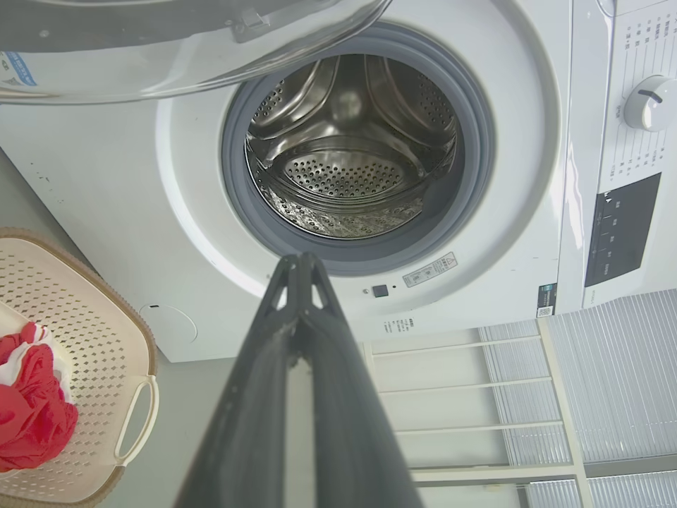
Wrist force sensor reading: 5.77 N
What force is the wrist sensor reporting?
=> 5.77 N
Depth check: which is nearer the camera, the spot at pixel column 198, row 264 or the spot at pixel column 453, row 358?
=> the spot at pixel column 198, row 264
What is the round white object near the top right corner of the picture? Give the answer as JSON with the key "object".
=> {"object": "control knob"}
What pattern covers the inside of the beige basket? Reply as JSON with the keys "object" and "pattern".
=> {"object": "beige basket", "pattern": "rows of small holes"}
depth of the open washing machine near column 89, row 190
Roughly is fine.
=> approx. 46 centimeters
Let me know whether the spot at pixel column 534, row 180 is farther from the camera than 70 centimeters.
=> no
At what distance from the camera does the spot at pixel column 634, row 308 appear? Roughly is fine.
=> approx. 196 centimeters
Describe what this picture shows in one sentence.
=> A gripper points toward a white front-loading washing machine with its door open, with a beige basket holding red and white fabric beside it.
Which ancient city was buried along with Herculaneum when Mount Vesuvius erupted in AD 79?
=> Pompeii was buried along with Herculaneum in that eruption.
